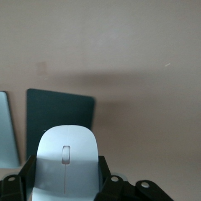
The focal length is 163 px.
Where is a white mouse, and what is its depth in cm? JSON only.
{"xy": [66, 164], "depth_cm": 13.7}
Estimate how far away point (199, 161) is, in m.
0.37
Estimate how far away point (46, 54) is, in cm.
34.9
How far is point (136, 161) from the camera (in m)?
0.39
